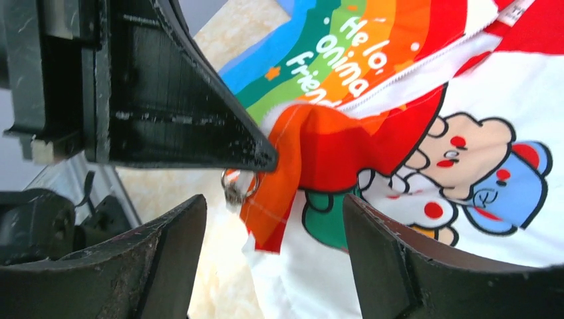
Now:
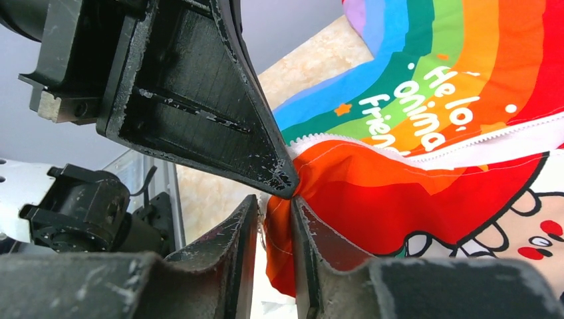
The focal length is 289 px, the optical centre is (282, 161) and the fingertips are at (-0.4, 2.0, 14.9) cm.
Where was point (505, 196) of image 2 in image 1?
[422, 126]
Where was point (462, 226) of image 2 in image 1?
[394, 157]
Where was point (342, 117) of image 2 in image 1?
[273, 81]
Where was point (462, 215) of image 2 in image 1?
[393, 148]
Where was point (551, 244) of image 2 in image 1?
[458, 153]
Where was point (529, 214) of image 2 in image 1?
[441, 135]
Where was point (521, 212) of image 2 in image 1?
[435, 136]
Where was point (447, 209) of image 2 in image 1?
[382, 146]
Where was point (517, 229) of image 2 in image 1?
[434, 149]
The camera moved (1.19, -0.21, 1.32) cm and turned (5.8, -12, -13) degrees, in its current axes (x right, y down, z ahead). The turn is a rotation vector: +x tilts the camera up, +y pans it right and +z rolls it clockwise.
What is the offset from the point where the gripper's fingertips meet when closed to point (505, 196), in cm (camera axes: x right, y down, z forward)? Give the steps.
Same point in image 1: (422, 126)
Lens distortion: small
With the camera's turn undone = (422, 126) rotated by (-5.8, 12, 13) degrees = (507, 197)
Disparity in x = 507 - 505 = 2 px, too small to triangulate
Estimated depth ≈ 21.0 cm
Right of the camera ≈ 16.5 cm
Down from the camera ≈ 2.6 cm
From the fingertips = (right, down, depth) - fingertips = (16.5, 2.6, 21.0) - (-0.4, 2.0, 14.9) = (16.9, 0.6, 6.1) cm
Between the fingers? no
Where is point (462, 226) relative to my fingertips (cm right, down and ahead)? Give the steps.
Same point in image 1: (394, 157)
Lens distortion: small
With the camera's turn undone = (394, 157) rotated by (-5.8, 12, 13) degrees = (466, 223)
Disparity in x = 466 - 462 = 4 px, too small to triangulate
Estimated depth ≈ 20.8 cm
Right of the camera ≈ 13.2 cm
Down from the camera ≈ 4.7 cm
From the fingertips = (right, down, depth) - fingertips = (13.2, 4.7, 20.8) - (-0.4, 2.0, 14.9) = (13.6, 2.7, 5.9) cm
Between the fingers? no
